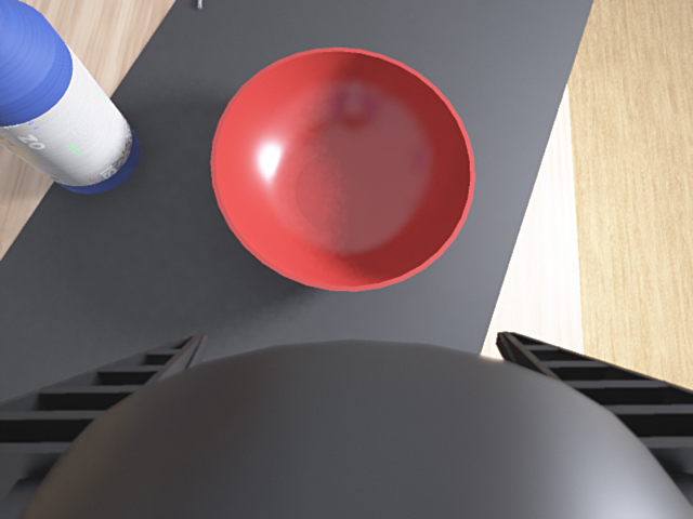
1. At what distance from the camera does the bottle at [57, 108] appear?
8.6 inches
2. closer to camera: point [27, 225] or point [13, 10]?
Point [13, 10]
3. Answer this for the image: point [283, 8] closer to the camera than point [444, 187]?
No
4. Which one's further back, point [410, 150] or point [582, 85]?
Point [582, 85]
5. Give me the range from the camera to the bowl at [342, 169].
12.6 inches
